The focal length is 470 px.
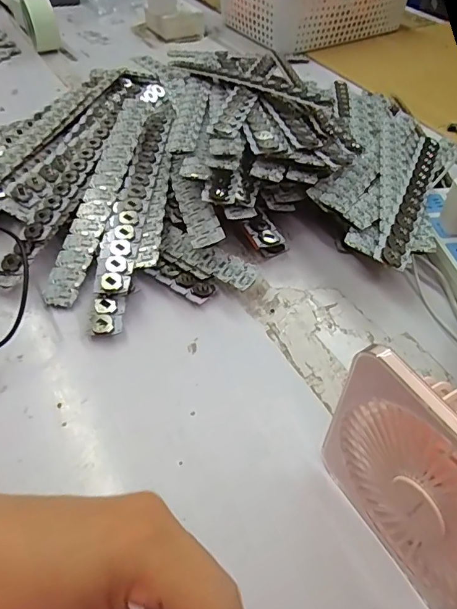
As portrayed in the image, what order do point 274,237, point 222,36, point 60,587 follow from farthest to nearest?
point 222,36 > point 274,237 > point 60,587

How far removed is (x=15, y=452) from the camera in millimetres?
335

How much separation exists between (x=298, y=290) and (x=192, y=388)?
14.0 centimetres

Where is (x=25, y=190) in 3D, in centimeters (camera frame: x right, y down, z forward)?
(-19.1, -10.9, 45.5)

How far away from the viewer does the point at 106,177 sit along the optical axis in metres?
0.473

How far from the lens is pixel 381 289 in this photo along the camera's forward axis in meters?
0.435

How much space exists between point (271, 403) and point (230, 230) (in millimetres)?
194

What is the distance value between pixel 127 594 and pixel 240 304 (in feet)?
0.890

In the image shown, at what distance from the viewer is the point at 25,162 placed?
50.4 cm

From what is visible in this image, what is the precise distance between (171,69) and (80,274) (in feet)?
1.112

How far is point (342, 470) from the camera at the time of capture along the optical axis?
11.84 inches

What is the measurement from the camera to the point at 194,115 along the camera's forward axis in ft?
1.640

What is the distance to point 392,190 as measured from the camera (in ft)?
1.512

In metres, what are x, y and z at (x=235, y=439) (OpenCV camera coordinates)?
(0.006, 0.097, 0.339)

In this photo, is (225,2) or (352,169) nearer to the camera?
(352,169)

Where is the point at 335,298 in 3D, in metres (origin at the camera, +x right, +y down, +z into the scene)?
(0.100, -0.005, 0.429)

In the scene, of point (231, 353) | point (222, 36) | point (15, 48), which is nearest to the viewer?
point (231, 353)

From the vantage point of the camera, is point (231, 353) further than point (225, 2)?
No

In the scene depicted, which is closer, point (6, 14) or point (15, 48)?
point (15, 48)

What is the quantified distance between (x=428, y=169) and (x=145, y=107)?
320 millimetres

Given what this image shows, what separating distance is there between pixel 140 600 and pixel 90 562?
2.3cm

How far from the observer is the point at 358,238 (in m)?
0.428

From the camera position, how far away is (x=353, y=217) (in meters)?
0.432
